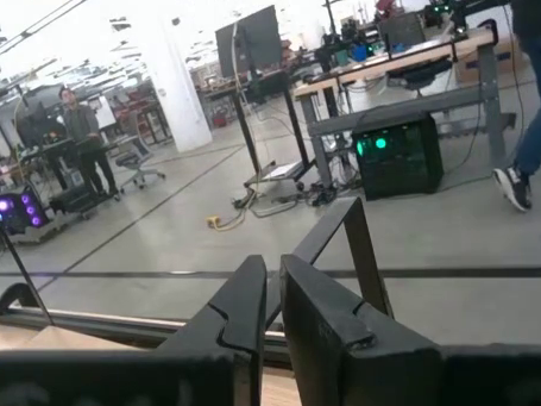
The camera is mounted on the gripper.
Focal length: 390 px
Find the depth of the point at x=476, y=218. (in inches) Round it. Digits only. 82
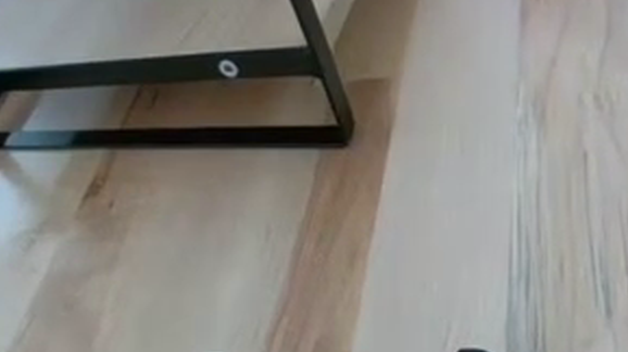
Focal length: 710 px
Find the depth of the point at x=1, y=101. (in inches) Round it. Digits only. 14
